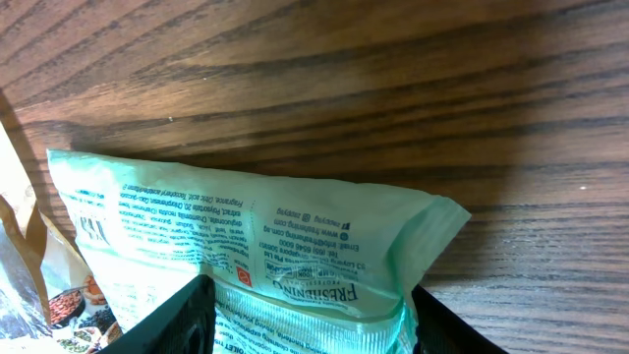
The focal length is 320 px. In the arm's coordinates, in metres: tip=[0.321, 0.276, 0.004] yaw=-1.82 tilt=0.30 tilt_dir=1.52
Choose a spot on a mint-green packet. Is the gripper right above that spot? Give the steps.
Mint-green packet: at (246, 236)
Where the gripper would land: (311, 292)
Error right in the picture: about -0.014 m
Error up in the picture: about 0.024 m
Picture right, in the arm's axes = (cos(yaw), sin(yaw)) = (cos(-1.82), sin(-1.82)) = (-0.247, -0.969)
Picture up, in the arm's axes = (-sin(yaw), cos(yaw)) = (0.969, -0.247)
Move = error right * picture right + error up * picture up = -0.014 * (-0.247, -0.969) + 0.024 * (0.969, -0.247) = (0.027, 0.008) m
New position = tip + move = (0.321, 0.276) + (0.027, 0.008) = (0.348, 0.284) m
Length of the move = sqrt(0.027^2 + 0.008^2) = 0.028 m
Lined up (within 0.02 m)? 0.028 >= 0.02, so no
